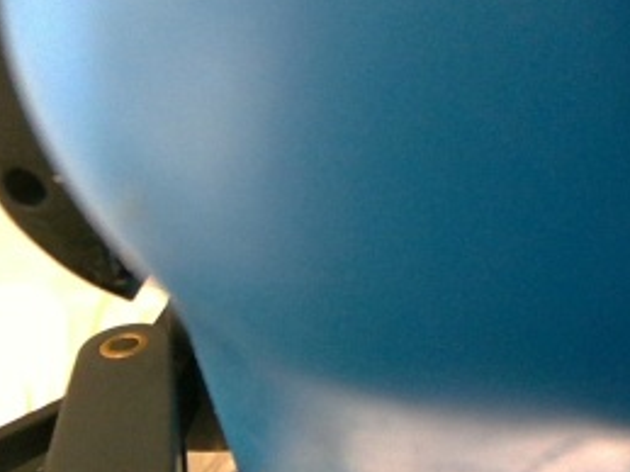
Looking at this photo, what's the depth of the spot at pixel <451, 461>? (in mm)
69

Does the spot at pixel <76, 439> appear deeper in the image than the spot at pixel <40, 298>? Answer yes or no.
no

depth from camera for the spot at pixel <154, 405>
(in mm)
68

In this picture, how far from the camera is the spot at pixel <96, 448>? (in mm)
62

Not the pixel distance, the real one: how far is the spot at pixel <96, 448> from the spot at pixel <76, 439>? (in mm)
3

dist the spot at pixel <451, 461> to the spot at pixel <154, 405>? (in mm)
39

